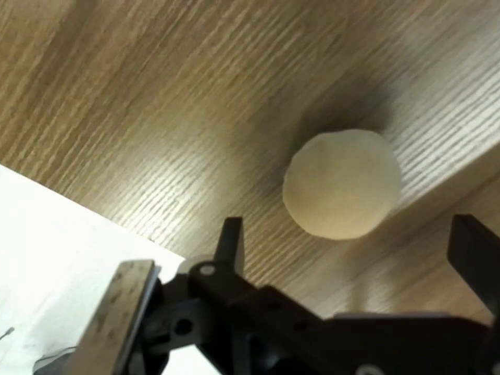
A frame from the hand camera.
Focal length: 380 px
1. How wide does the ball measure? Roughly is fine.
Approx. 5 centimetres.
